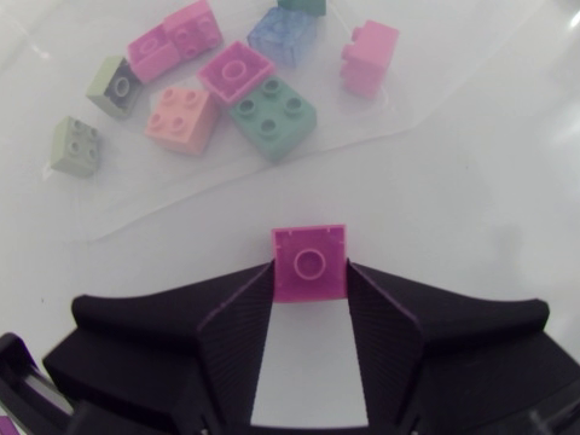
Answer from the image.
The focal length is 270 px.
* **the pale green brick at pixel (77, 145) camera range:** 0.131 m
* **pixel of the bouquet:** no bouquet in this image
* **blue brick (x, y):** (283, 35)
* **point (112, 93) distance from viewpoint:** 0.133 m
